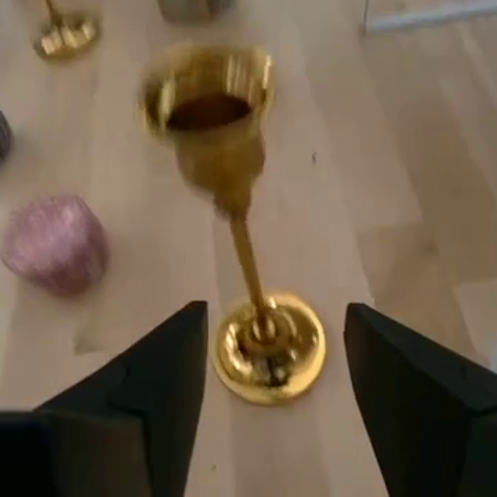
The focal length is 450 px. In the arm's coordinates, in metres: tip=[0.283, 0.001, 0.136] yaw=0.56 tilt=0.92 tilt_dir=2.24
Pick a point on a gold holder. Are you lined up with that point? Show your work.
Gold holder: at (71, 29)
Where the gripper would land if lowered vertically: (300, 430)
Offset right in the picture ≈ -0.202 m
Offset up in the picture ≈ 0.369 m
Picture right, in the arm's axes = (cos(yaw), sin(yaw)) = (cos(0.56), sin(0.56)) = (0.847, 0.531)
Picture up, in the arm's axes = (-sin(yaw), cos(yaw)) = (-0.531, 0.847)
Move = offset right × picture right + offset up × picture up = -0.202 × (0.847, 0.531) + 0.369 × (-0.531, 0.847) = (-0.367, 0.205) m
New position = tip + move = (0.283, 0.001) + (-0.367, 0.205) = (-0.084, 0.206) m
Distance to move = √((-0.367)² + 0.205²) = 0.420 m
Lined up (within 0.02 m)? 0.420 ≥ 0.02, so no
